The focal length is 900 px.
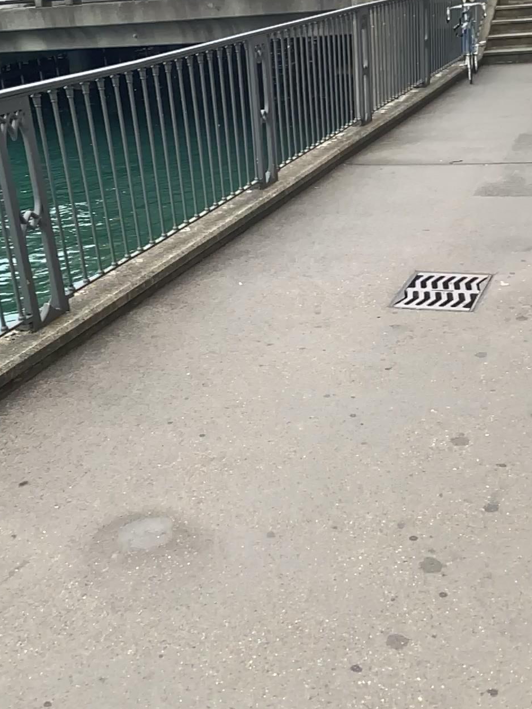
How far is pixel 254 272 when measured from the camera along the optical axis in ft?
16.0

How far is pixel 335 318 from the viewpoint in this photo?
4166 mm

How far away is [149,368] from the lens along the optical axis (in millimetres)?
3791

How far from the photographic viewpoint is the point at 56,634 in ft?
7.50

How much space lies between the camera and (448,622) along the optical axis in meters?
2.21

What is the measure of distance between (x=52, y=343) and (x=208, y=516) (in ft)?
5.47

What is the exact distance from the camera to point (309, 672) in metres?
2.10

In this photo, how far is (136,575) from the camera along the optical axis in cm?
248

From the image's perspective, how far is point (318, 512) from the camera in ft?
8.86

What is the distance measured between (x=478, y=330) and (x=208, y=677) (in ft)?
7.32

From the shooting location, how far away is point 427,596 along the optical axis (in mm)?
2308

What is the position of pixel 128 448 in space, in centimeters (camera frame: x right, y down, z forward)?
(-48, 33, 315)

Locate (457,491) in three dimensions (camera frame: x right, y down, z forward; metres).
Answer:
(0.58, 0.41, 2.74)

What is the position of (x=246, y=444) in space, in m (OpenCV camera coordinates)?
(-0.07, 0.31, 3.12)

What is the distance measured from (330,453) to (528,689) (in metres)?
1.16
